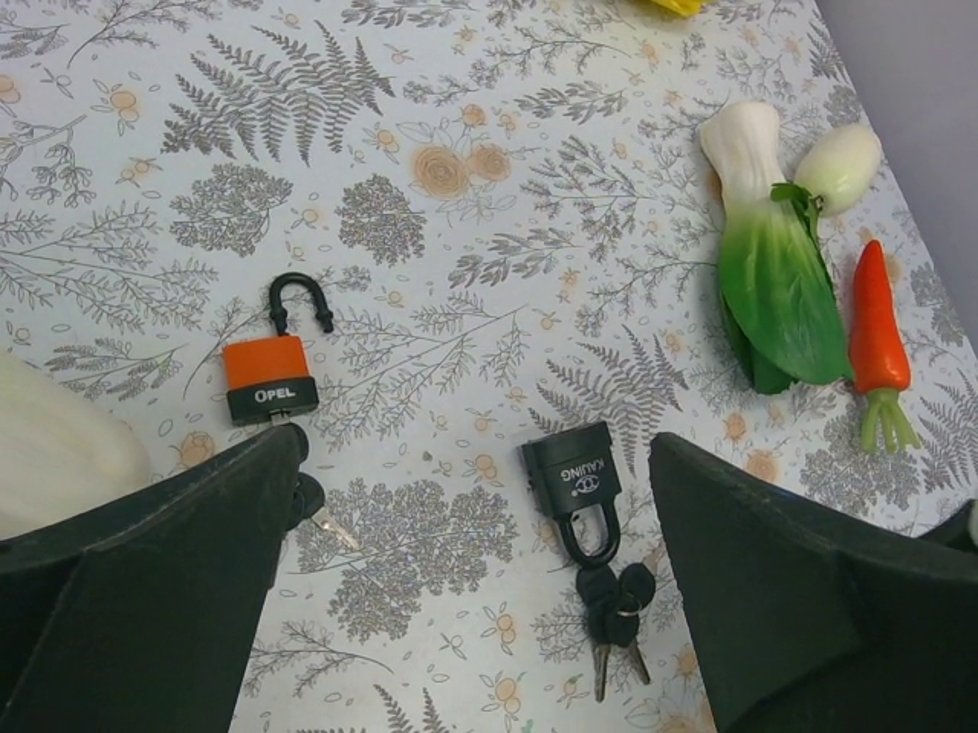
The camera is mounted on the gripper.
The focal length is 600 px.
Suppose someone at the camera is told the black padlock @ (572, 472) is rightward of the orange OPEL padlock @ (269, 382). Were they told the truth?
yes

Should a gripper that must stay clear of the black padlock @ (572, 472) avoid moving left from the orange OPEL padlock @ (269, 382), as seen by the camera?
no

